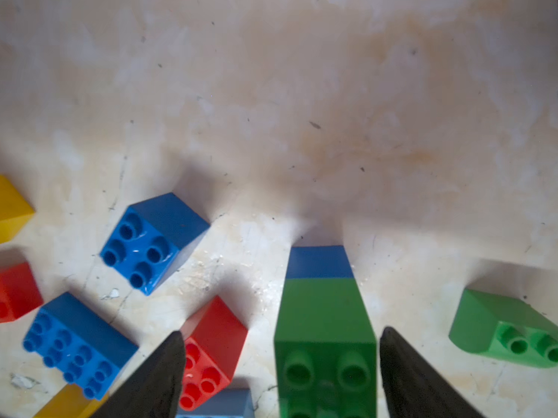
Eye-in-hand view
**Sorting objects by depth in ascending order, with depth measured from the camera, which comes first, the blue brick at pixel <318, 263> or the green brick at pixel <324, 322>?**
The green brick

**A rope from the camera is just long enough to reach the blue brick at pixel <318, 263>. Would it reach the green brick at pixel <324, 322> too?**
Yes

